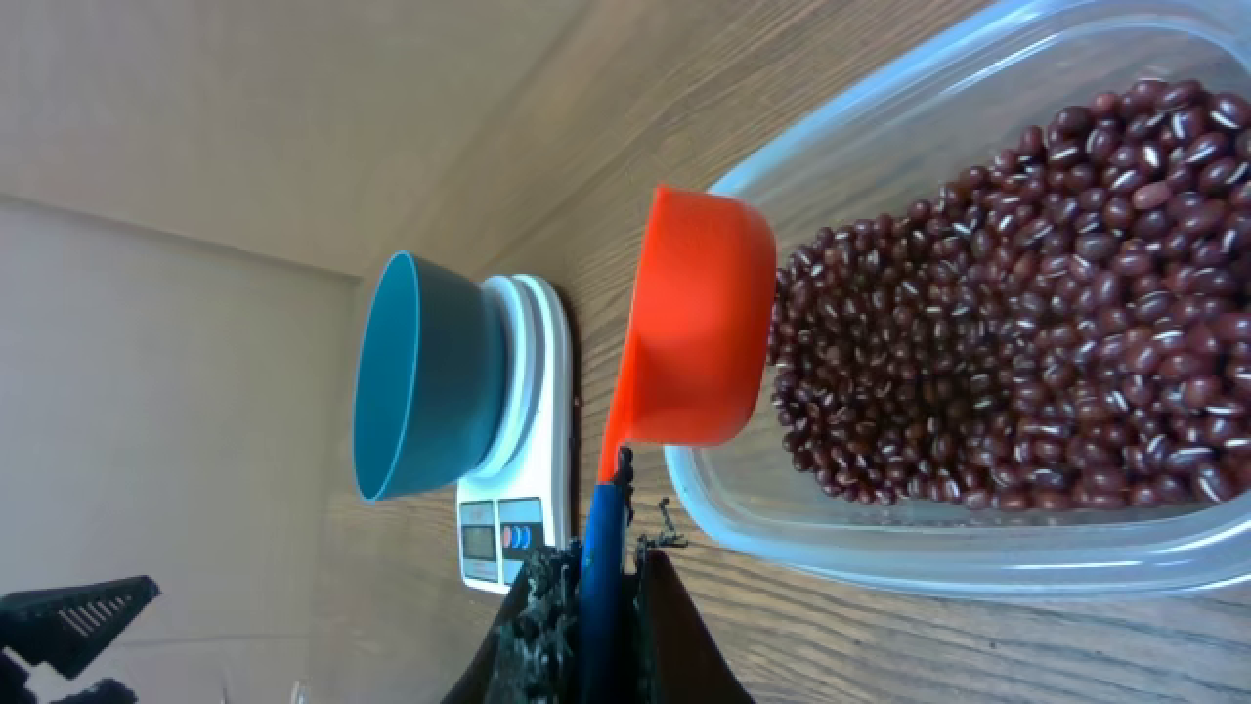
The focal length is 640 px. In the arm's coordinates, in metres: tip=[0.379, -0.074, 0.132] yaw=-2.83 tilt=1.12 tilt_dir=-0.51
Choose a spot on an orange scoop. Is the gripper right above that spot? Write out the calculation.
Orange scoop: at (696, 335)
Going straight down, the gripper lands at: (897, 571)
Error right in the image ~ -0.012 m
Error up in the image ~ 0.048 m
Image right, in the arm's axes = (cos(yaw), sin(yaw)) = (cos(-2.83), sin(-2.83)) = (-0.952, -0.307)
Image up, in the arm's axes = (-sin(yaw), cos(yaw)) = (0.307, -0.952)
Move = error right * image right + error up * image up = -0.012 * (-0.952, -0.307) + 0.048 * (0.307, -0.952) = (0.026, -0.042) m
Goal = tip + move = (0.379, -0.074) + (0.026, -0.042) = (0.405, -0.116) m
Length of the move = sqrt(0.026**2 + (-0.042)**2) = 0.049 m
Lined up (within 0.02 m)? 0.049 >= 0.02, so no
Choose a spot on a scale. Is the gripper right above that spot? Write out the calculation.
Scale: at (515, 489)
Going straight down, the gripper lands at: (897, 571)
Error right in the image ~ -0.300 m
Error up in the image ~ 0.037 m
Image right, in the arm's axes = (cos(yaw), sin(yaw)) = (cos(-2.83), sin(-2.83)) = (-0.952, -0.307)
Image up, in the arm's axes = (-sin(yaw), cos(yaw)) = (0.307, -0.952)
Move = error right * image right + error up * image up = -0.300 * (-0.952, -0.307) + 0.037 * (0.307, -0.952) = (0.297, 0.057) m
Goal = tip + move = (0.379, -0.074) + (0.297, 0.057) = (0.676, -0.017) m
Length of the move = sqrt(0.297**2 + 0.057**2) = 0.302 m
Lined up (within 0.02 m)? 0.302 >= 0.02, so no
